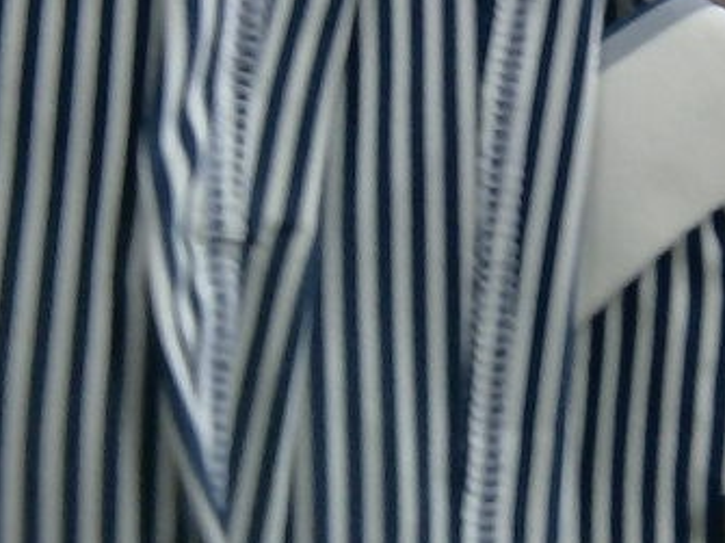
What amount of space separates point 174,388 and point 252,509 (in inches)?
1.01

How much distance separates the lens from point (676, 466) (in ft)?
0.63

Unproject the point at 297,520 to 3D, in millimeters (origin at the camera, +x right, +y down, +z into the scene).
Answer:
(-11, 44, 184)

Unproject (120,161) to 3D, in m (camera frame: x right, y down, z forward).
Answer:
(-0.043, -0.020, 0.182)

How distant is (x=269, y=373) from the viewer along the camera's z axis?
183 mm

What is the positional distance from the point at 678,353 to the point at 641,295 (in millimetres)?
14

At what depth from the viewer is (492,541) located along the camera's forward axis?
0.19m

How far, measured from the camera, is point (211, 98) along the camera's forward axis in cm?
18.1

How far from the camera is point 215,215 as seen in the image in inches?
7.14

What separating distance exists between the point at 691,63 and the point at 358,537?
0.11 metres

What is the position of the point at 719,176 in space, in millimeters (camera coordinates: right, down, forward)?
(68, -18, 184)

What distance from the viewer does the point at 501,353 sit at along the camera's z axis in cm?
18.8

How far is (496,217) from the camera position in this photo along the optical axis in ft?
0.61

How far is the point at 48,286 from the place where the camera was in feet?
0.60

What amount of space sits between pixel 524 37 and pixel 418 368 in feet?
0.21

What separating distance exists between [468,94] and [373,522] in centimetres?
8.0

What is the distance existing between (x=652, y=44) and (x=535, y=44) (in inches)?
0.87

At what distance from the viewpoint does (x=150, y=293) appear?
0.597 feet
